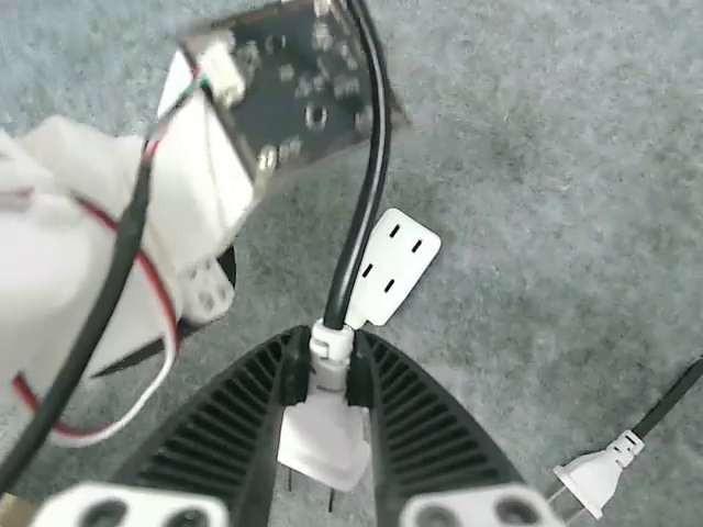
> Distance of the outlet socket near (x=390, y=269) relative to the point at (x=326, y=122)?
Roughly 0.14 m.
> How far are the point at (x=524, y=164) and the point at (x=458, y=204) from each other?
It's about 0.04 m.
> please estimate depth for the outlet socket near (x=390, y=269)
Estimated at 0.25 m.
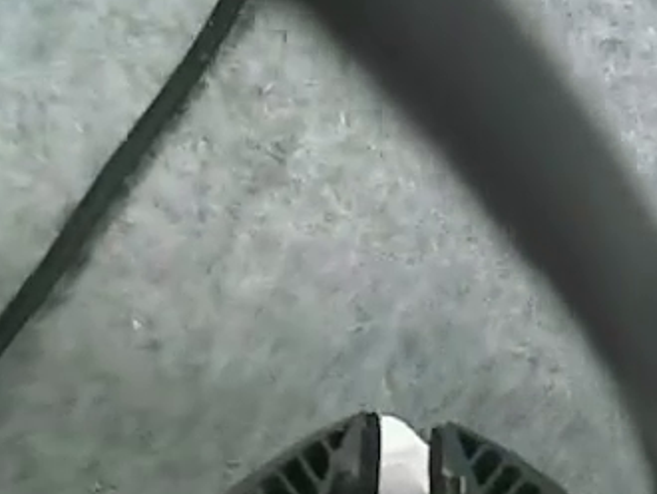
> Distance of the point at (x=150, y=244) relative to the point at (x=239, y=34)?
Roughly 0.05 m.
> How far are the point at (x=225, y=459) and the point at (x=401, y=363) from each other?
It's about 0.04 m.
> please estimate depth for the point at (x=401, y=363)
Estimated at 0.19 m.
